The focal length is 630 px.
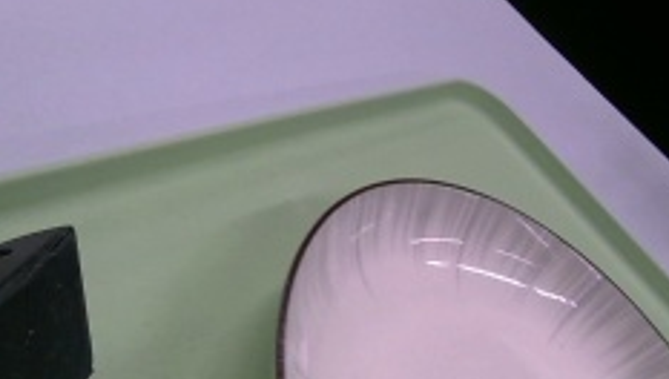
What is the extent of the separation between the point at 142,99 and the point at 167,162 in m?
0.04

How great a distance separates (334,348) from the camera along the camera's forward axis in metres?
0.18

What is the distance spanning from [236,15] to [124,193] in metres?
0.14

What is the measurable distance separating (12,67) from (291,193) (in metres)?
0.10

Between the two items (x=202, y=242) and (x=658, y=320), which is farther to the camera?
(x=658, y=320)

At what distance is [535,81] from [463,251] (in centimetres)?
27.8

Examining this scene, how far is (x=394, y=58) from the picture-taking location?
0.37 m

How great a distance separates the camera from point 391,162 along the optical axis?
0.28 meters

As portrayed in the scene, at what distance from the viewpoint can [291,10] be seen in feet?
1.10

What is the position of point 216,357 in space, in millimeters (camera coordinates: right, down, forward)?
(-32, 46, 166)

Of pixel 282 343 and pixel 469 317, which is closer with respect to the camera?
pixel 282 343

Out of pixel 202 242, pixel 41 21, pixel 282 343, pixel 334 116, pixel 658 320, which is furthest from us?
pixel 658 320

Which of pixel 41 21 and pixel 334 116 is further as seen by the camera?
pixel 334 116

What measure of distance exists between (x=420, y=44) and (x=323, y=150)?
6.95 inches

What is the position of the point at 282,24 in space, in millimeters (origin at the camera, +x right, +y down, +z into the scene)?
(-26, -82, 320)

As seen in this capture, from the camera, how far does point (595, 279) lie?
241 mm

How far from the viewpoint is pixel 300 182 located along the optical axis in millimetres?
234

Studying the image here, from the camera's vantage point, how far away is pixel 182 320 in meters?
0.17

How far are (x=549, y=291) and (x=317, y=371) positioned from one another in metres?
0.11

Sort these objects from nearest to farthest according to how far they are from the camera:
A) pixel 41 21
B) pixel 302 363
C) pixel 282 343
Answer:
pixel 282 343 → pixel 302 363 → pixel 41 21

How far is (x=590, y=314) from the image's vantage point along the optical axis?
0.779 feet

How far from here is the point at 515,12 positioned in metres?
0.54

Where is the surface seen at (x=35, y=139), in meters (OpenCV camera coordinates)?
(-0.089, -0.015, 0.187)
